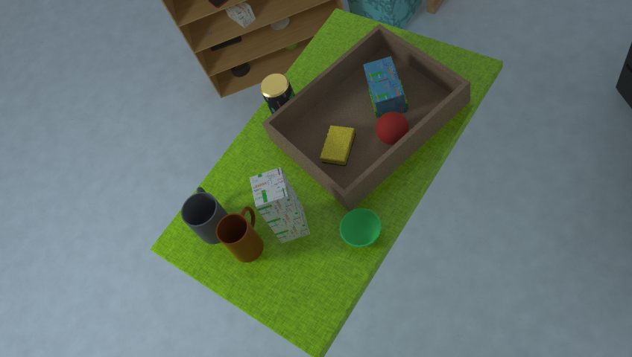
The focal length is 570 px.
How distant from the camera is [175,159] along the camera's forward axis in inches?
106.26

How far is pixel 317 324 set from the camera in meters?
1.19

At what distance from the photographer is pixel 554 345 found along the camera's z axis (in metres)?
1.93

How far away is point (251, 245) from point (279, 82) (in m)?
0.41

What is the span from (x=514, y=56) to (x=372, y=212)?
5.339ft

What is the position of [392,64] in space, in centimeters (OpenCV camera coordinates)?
(18.5, -27.8, 138.3)

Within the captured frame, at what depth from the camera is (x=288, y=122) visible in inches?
56.39

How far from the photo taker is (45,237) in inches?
104.29

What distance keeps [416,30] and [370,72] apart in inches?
58.18

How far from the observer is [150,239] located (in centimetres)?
251.3

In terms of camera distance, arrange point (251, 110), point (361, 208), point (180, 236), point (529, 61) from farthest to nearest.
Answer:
point (251, 110), point (529, 61), point (180, 236), point (361, 208)

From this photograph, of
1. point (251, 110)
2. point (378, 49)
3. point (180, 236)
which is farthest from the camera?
point (251, 110)

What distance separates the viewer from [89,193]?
2.72 metres

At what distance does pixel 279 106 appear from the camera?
141.1cm

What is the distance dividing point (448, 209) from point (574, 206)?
46.3 cm

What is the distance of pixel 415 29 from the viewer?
2.75 metres

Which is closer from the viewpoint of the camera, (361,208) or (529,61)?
(361,208)

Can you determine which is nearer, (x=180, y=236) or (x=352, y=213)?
(x=352, y=213)

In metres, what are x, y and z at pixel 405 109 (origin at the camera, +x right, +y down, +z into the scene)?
(0.218, -0.167, 1.383)

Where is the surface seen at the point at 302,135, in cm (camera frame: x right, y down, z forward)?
(-3.3, -10.7, 142.9)

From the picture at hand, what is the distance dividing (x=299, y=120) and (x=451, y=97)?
0.38m

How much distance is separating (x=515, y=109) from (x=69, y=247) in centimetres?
206.1
